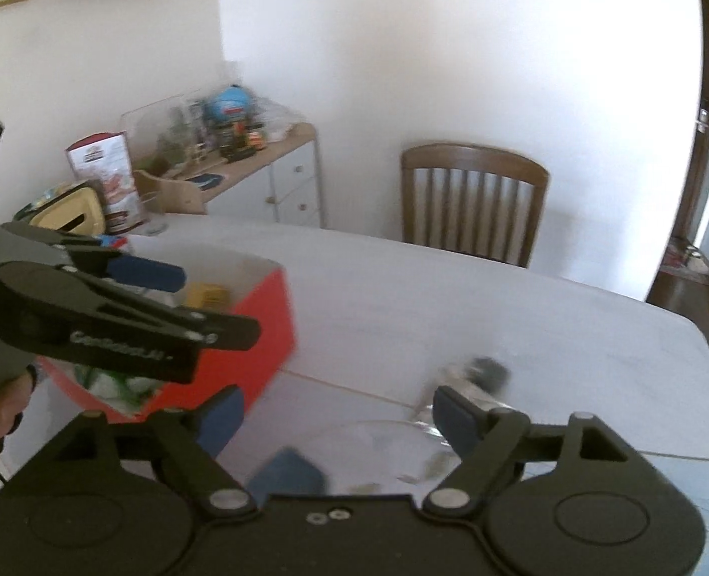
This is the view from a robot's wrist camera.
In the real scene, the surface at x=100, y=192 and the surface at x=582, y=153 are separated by 1278 mm, point to point.
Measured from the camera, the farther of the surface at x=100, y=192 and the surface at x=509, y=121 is the surface at x=509, y=121.
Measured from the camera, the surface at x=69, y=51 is 563 mm away.
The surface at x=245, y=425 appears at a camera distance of 327 mm.
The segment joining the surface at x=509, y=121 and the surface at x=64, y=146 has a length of 1208 mm.
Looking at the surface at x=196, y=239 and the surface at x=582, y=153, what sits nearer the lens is the surface at x=196, y=239.
